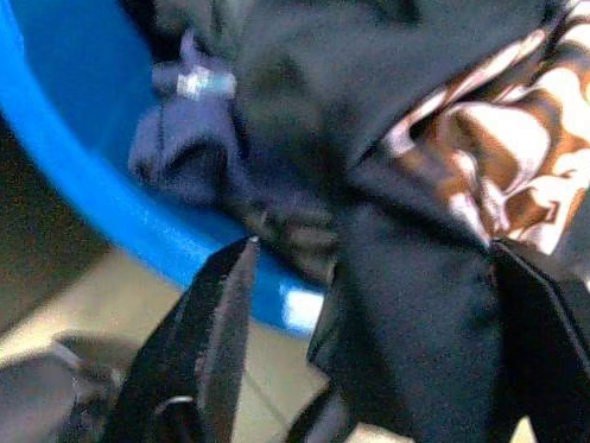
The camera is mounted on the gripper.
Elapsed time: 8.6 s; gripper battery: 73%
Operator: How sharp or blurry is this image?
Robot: Blurry and grainy
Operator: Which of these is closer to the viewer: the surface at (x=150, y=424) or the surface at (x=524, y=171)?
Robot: The surface at (x=150, y=424) is closest.
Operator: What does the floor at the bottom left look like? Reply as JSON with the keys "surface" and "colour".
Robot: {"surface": "smooth floor, possibly tiled", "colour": "beige"}
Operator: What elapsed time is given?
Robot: The elapsed time given is 8.6 s.
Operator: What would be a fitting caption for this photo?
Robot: A gripper reaches into a rounded container of crumpled fabric.
